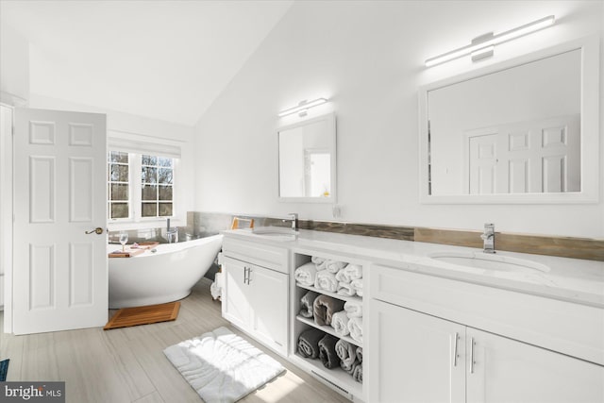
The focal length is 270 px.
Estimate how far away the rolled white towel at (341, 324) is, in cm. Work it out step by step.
Edge pixels: (343, 309), (343, 336)
Actual span: about 15.9 cm
Span in pixels = 336 - 309 = 27 px
Depth = focal length * actual span / span in pixels = 270 * 15.9 / 27 = 159.0 cm
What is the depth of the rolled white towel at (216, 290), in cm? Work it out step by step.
Edge pixels: (215, 281), (216, 300)
Actual span: about 20.9 cm
Span in pixels = sqrt((216 - 215)^2 + (300 - 281)^2) = 19 px
Depth = focal length * actual span / span in pixels = 270 * 20.9 / 19 = 297.0 cm
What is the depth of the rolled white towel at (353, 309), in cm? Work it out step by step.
Edge pixels: (343, 309), (362, 309)
Actual span: about 10.9 cm
Span in pixels = 362 - 343 = 19 px
Depth = focal length * actual span / span in pixels = 270 * 10.9 / 19 = 154.9 cm
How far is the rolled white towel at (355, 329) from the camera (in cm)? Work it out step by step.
Edge pixels: (355, 317), (355, 340)
Actual span: about 13.6 cm
Span in pixels = 340 - 317 = 23 px
Depth = focal length * actual span / span in pixels = 270 * 13.6 / 23 = 159.7 cm
